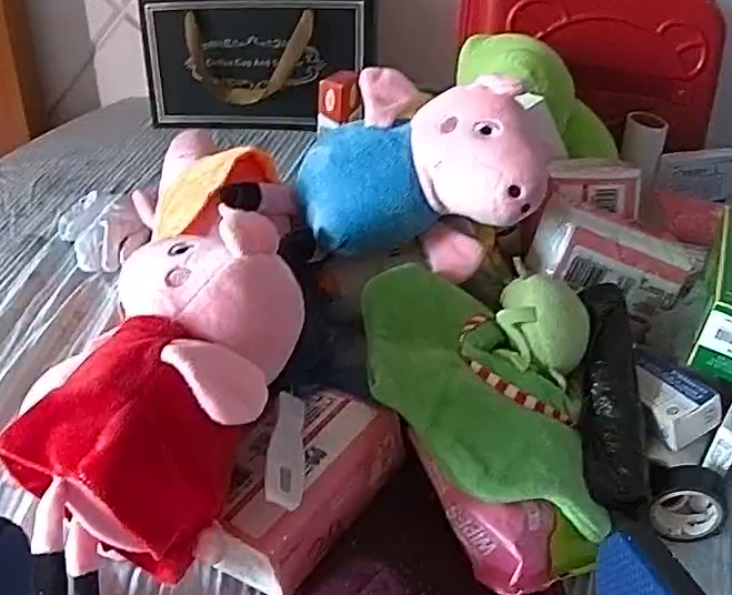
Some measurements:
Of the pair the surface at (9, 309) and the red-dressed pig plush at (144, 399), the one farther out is the surface at (9, 309).
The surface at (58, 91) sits 83.9 centimeters from the camera.
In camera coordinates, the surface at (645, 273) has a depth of 48.2 centimeters.
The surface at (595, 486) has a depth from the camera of 38.0 centimeters.
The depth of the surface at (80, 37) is 79.5 centimeters.
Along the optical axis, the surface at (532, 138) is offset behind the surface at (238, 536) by 10.5 centimeters.
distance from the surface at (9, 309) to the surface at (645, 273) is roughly 52.1 centimeters
